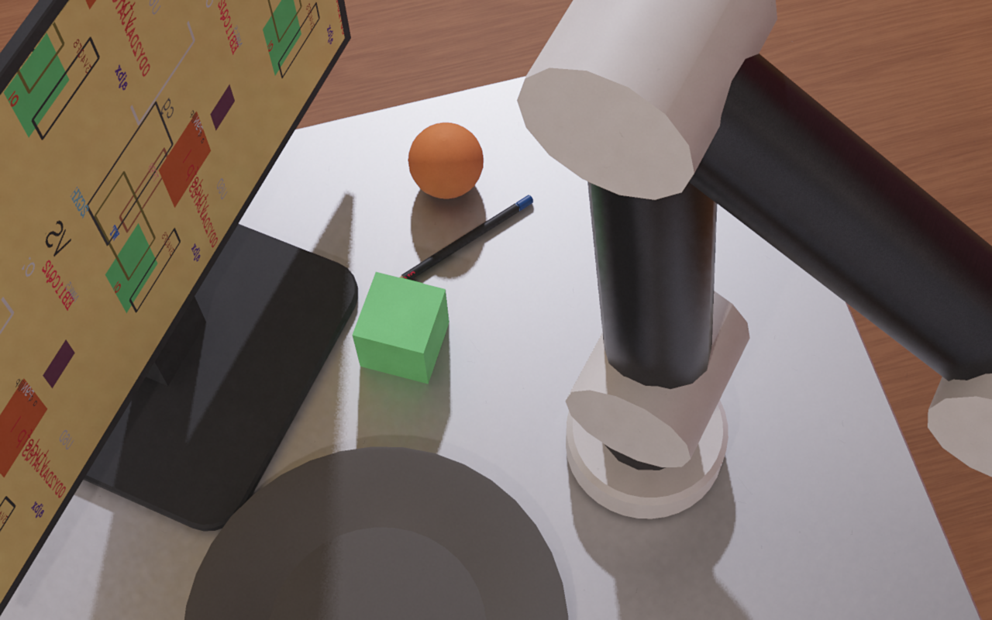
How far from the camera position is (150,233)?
0.883m

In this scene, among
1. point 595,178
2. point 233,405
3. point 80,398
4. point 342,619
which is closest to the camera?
point 595,178

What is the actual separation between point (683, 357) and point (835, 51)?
4.504 ft

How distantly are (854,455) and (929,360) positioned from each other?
1.030 ft

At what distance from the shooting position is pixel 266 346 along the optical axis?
3.384 ft

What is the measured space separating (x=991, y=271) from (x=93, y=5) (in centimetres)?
45.8

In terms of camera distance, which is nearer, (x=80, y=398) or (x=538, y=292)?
(x=80, y=398)

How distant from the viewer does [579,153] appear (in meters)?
0.634

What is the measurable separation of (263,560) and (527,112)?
0.451m

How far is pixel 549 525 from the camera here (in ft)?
3.205

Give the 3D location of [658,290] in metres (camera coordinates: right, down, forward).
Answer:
(0.083, -0.010, 0.742)

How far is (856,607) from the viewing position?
0.947 meters

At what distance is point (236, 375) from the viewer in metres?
1.021

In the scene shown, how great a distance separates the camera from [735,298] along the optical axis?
3.449ft

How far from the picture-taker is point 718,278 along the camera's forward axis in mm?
1059

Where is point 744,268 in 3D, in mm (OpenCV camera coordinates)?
(183, -30, 1062)

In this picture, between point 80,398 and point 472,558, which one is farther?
point 472,558
